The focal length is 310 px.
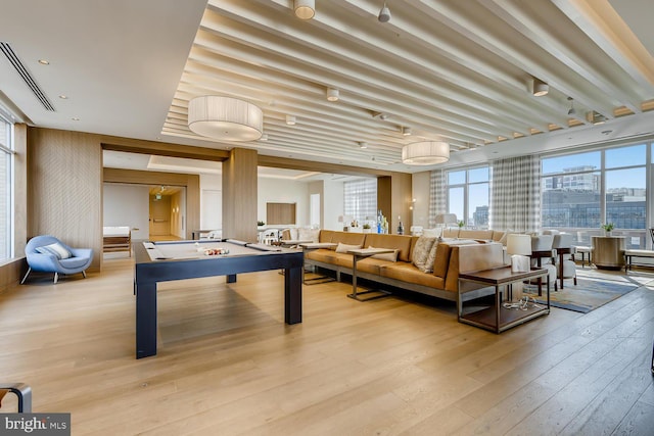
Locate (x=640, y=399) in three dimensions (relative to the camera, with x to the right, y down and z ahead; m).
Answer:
(2.13, 1.24, 2.10)

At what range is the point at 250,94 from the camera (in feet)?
15.4

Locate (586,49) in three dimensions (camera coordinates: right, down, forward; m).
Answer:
(2.98, -1.94, 3.55)

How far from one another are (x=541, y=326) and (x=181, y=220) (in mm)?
14309

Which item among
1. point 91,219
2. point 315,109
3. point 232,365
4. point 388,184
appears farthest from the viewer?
point 388,184

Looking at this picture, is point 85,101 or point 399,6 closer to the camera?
point 399,6

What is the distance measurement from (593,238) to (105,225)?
1716 centimetres

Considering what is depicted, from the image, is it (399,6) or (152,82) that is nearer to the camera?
(399,6)

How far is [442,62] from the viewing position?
12.5 feet

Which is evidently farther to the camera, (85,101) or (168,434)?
(85,101)

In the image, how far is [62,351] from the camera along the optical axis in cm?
282

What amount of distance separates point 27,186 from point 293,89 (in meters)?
5.43

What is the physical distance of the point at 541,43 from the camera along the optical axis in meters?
3.19

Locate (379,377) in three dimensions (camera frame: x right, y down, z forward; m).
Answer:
(0.41, 1.23, 2.38)

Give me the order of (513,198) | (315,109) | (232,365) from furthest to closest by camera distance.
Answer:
(513,198), (315,109), (232,365)

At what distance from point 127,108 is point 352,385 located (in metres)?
5.15

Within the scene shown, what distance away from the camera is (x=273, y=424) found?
1.83 metres

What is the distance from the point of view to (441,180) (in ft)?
36.9

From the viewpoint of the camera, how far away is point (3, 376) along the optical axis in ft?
7.80

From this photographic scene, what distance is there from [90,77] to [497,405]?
526 centimetres

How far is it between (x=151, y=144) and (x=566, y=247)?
8683 mm

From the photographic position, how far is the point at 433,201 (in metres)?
11.4

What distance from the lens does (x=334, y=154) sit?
29.2 feet
